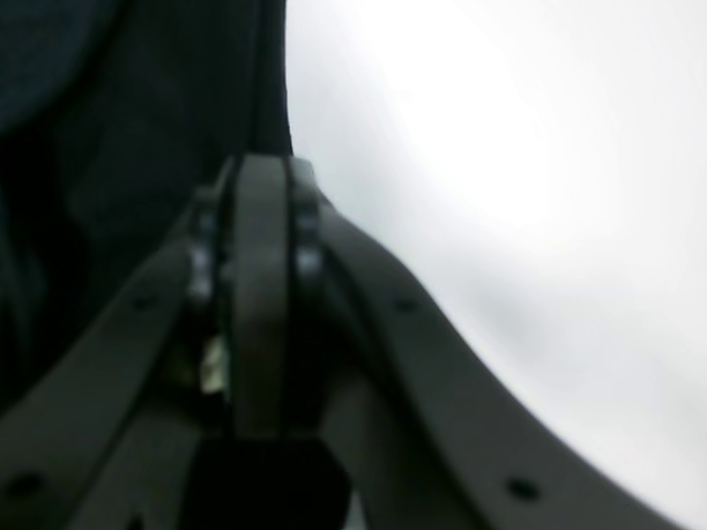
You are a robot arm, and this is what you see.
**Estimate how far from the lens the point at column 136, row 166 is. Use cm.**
16.5

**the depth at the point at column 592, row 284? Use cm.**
19.4

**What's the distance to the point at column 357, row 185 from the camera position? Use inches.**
7.5

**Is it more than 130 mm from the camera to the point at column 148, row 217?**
Yes.

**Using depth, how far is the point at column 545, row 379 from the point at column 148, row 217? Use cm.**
12.4

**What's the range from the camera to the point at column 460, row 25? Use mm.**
189

